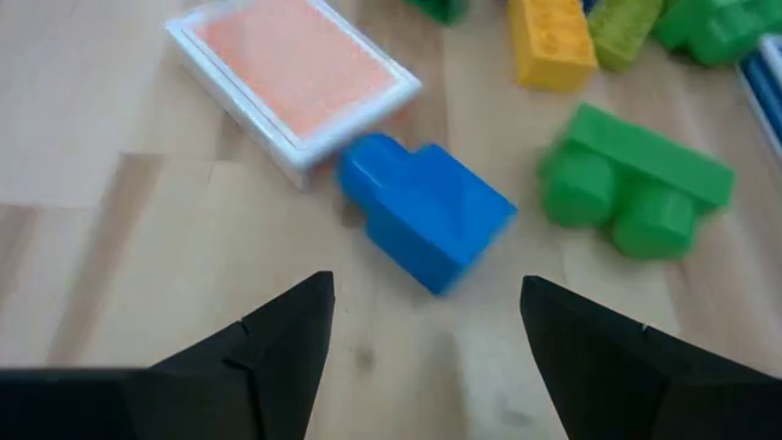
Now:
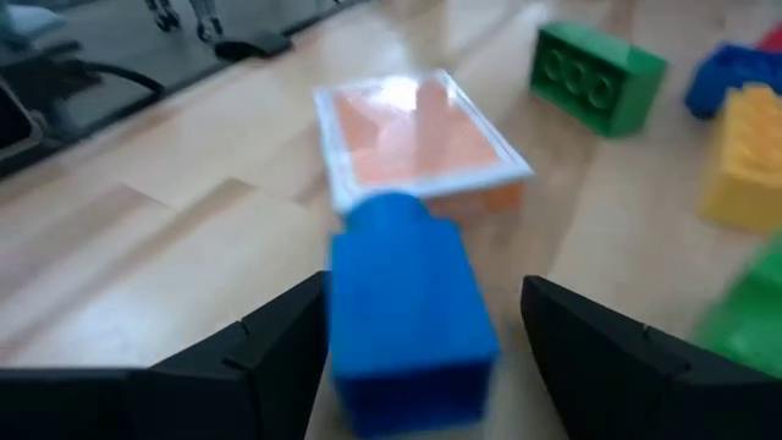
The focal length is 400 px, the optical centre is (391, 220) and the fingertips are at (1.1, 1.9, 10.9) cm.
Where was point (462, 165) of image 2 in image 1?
[369, 92]
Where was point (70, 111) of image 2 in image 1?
out of view
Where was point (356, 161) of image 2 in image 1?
[281, 114]
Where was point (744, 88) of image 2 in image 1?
out of view
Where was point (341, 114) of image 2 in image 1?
[224, 57]
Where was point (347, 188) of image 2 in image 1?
[292, 143]
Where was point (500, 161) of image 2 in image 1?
[395, 80]
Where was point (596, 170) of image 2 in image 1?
[448, 60]
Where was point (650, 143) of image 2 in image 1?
[475, 22]
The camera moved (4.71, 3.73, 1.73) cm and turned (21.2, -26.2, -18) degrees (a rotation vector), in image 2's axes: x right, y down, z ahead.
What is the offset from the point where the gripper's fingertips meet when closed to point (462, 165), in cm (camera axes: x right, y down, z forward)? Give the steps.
In image 1: (369, 92)
Lens distortion: small
Without the rotation = (369, 92) rotated by (-21.2, 26.2, 18) degrees = (577, 269)
Parallax in x = 577 − 462 = 115 px
Pixels from centre = 577 − 391 = 186 px
Depth = (focal length × move right − pixels from centre × move ahead) ÷ parallax = (400 × 4.71 − 186 × 1.73) ÷ 115 = (1884 − 321.78) ÷ 115 = 1562.22 ÷ 115 = 13.6 cm
Right of the camera = (x − centre x) × depth ÷ focal length = (462 − 391) × 13.6 ÷ 400 = 2.4 cm
Down from the camera = (y − centre y) × depth ÷ focal length = (165 − 220) × 13.6 ÷ 400 = -1.9 cm
Offset = (right, down, depth) − fingertips = (2.4, -1.9, 13.6) − (1.1, 1.9, 10.9) = (1.3, -3.8, 2.7) cm
Is that point where the fingertips would close? no
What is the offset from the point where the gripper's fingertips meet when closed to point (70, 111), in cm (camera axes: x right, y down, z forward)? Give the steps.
In image 1: out of view, so can't triangulate
Estimated depth ≈ 20.7 cm
Right of the camera ≈ -16.9 cm
Down from the camera ≈ -5.7 cm
Offset = (right, down, depth) − fingertips = (-16.9, -5.7, 20.7) − (1.1, 1.9, 10.9) = (-18.0, -7.6, 9.8) cm
Is that point where the fingertips would close? no
